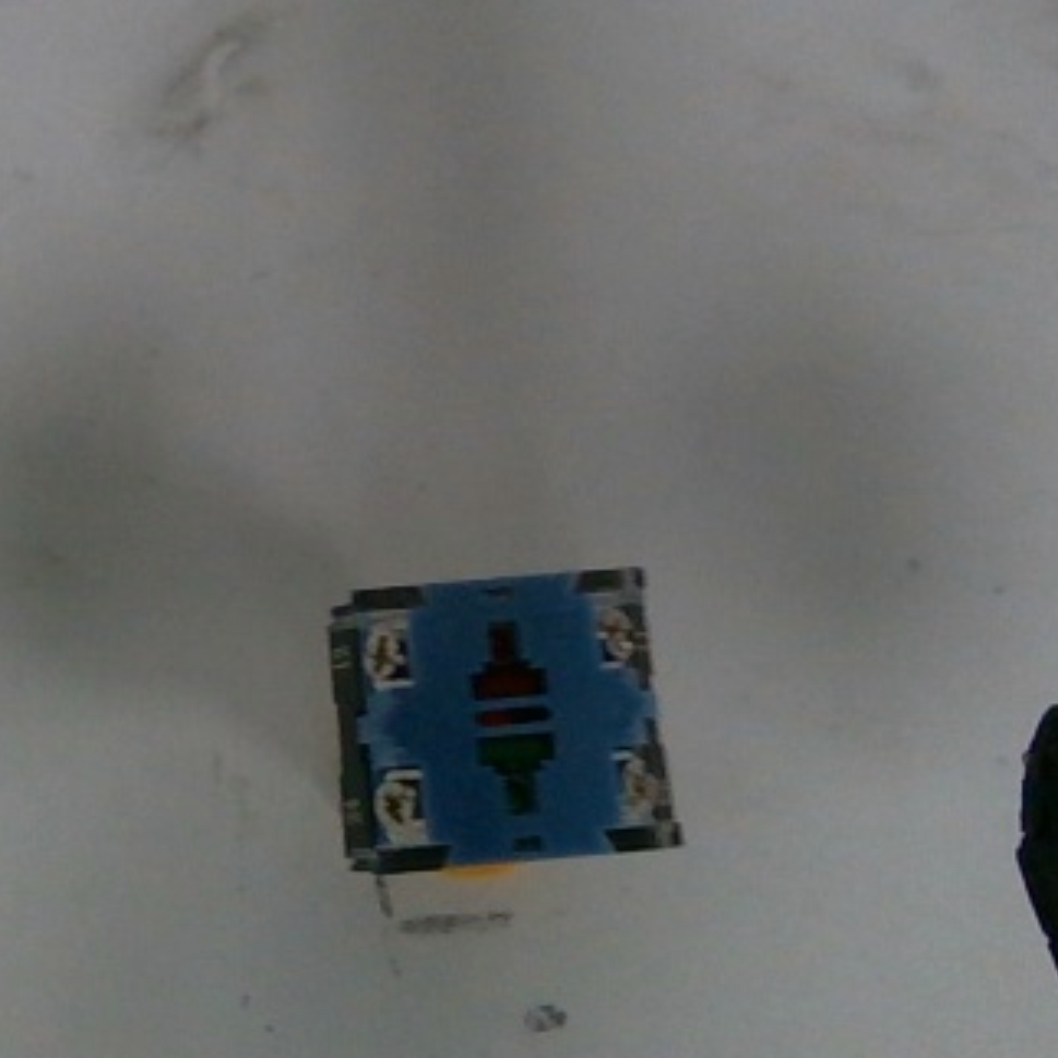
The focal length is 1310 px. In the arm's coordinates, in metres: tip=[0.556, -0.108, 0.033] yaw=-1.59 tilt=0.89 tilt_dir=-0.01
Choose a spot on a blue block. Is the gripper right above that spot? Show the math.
Blue block: pixel (506, 718)
Where the gripper would land: (440, 748)
Gap right in the image ≈ 0.007 m
Gap up in the image ≈ 0.003 m
Image right, in the arm's axes = (cos(yaw), sin(yaw)) = (cos(-1.59), sin(-1.59)) = (-0.019, -1.000)
Image up, in the arm's axes = (-sin(yaw), cos(yaw)) = (1.000, -0.019)
Move = gap right · image right + gap up · image up = 0.007 · (-0.019, -1.000) + 0.003 · (1.000, -0.019) = (0.003, -0.007) m
Goal = tip + move = (0.556, -0.108) + (0.003, -0.007) = (0.559, -0.115) m
Length of the move = √(0.003² + (-0.007)²) = 0.008 m
Lined up (within 0.02 m)? 0.008 < 0.02, so yes
